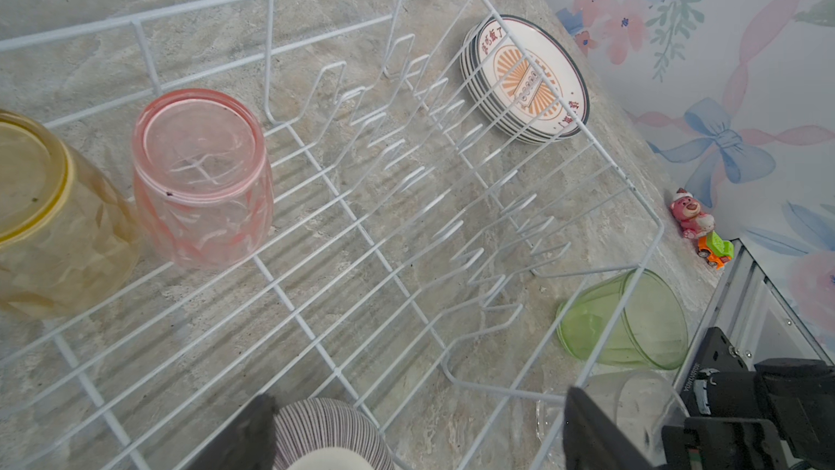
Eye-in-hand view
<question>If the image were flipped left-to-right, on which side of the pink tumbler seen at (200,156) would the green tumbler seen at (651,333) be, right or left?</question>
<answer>left</answer>
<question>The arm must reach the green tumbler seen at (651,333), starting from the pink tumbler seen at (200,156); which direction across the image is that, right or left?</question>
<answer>right</answer>
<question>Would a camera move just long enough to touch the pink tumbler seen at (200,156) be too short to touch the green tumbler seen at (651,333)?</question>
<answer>yes</answer>
